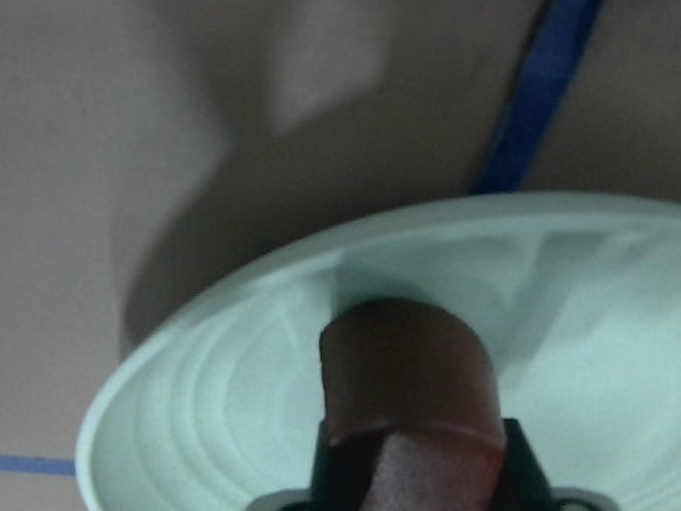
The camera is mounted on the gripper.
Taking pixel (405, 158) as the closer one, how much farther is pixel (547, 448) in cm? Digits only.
7.4
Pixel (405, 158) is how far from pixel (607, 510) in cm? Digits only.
7.3
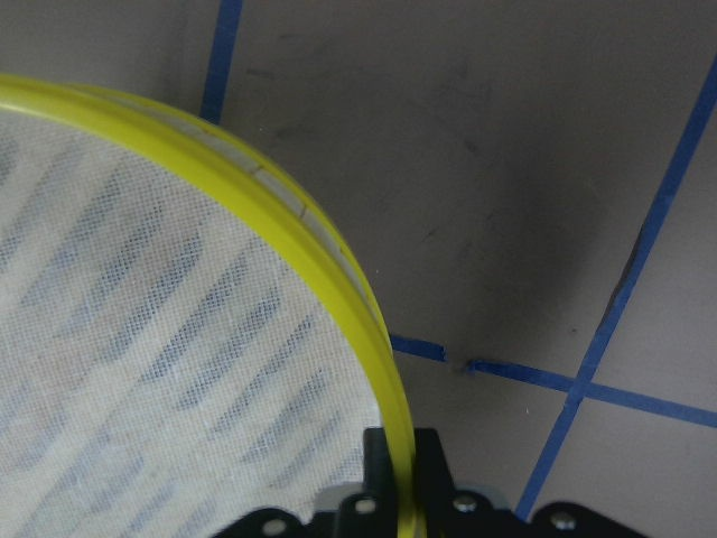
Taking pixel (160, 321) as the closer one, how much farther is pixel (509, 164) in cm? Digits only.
11.1
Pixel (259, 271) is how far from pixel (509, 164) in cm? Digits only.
16.4
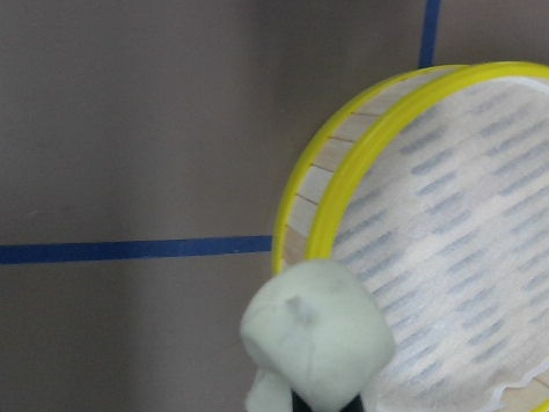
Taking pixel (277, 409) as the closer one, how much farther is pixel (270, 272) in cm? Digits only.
17.4
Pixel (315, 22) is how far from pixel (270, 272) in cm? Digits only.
14.3
